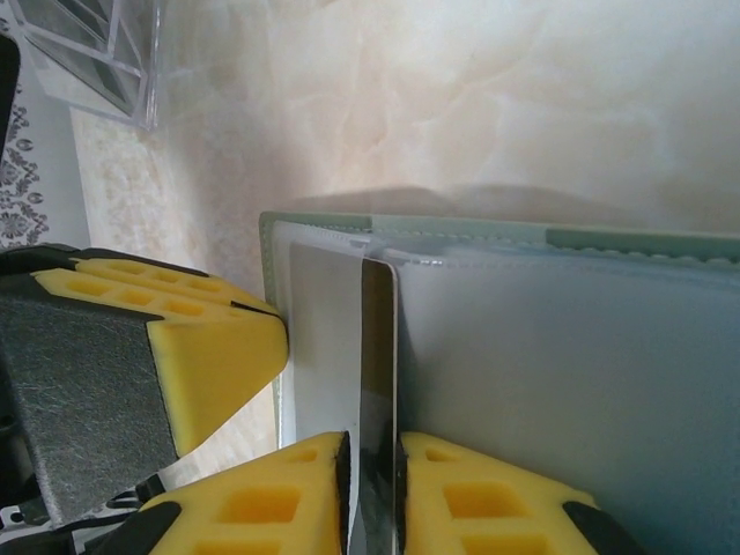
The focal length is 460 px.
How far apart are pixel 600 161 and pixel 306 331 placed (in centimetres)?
9.0

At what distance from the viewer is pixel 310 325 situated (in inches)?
5.05

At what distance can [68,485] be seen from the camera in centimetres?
10.8

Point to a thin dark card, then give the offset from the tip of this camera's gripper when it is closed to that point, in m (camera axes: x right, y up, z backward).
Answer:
(377,347), offset (0.001, 0.021, -0.008)

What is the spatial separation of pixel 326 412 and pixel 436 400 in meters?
0.044

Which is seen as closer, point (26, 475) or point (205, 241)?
point (26, 475)

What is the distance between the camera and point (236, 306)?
5.24 inches

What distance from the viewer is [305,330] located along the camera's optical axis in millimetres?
131

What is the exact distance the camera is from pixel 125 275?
0.132m

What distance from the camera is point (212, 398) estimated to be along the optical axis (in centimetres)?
11.5

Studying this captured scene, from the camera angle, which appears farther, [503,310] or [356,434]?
[356,434]

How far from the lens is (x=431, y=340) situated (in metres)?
0.089

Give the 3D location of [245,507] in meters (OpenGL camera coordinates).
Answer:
(-0.019, -0.034, -0.069)

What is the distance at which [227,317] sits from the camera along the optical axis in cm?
12.0

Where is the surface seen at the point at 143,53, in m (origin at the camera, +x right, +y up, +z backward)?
(-0.105, 0.106, -0.209)

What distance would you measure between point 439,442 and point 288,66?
10.3 centimetres

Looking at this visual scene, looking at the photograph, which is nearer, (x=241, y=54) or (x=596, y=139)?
(x=596, y=139)

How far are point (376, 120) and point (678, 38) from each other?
5.8 centimetres
